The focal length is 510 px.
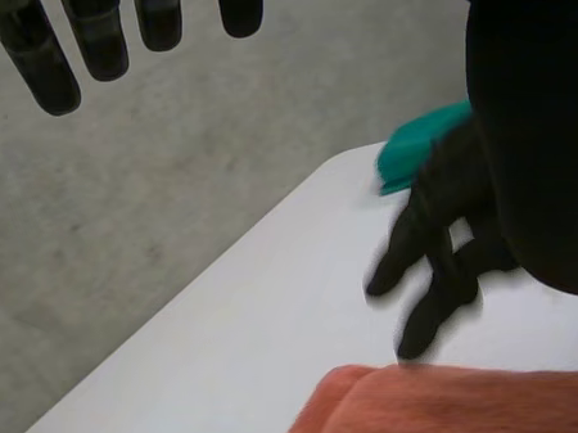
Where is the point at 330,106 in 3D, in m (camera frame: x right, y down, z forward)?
(0.083, -0.224, 1.032)

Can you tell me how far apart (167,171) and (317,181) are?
0.903 ft

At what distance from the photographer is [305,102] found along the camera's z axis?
3.222 ft

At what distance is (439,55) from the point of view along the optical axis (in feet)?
4.44

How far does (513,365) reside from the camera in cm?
33.9

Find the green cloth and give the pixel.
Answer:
[421, 144]

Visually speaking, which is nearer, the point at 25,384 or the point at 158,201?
the point at 25,384

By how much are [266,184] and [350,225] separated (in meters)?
0.27

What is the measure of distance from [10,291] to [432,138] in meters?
0.54

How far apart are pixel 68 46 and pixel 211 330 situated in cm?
42.7

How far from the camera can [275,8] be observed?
0.95 metres

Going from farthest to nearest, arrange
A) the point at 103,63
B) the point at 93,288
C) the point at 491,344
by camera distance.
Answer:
the point at 93,288, the point at 491,344, the point at 103,63

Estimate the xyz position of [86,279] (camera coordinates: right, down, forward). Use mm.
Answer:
(-271, 85, 658)

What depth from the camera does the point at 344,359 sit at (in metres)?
0.42

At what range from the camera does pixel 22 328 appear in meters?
0.60

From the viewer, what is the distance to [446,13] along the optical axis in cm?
139.9

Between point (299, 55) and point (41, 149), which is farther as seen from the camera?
point (299, 55)

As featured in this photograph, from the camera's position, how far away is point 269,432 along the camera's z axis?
1.267 ft
